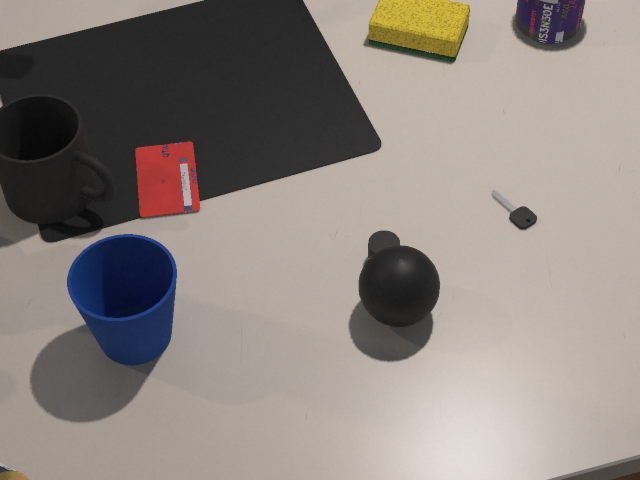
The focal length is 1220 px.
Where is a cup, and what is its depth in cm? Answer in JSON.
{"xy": [126, 291], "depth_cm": 100.8}
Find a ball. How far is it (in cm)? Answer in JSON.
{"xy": [399, 286], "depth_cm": 96.0}
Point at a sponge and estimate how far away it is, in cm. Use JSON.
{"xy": [420, 27], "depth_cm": 119.9}
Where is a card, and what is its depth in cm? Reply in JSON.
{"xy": [167, 179], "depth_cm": 111.2}
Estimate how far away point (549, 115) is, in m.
1.16
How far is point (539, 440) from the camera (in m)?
0.94
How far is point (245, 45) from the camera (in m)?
1.23
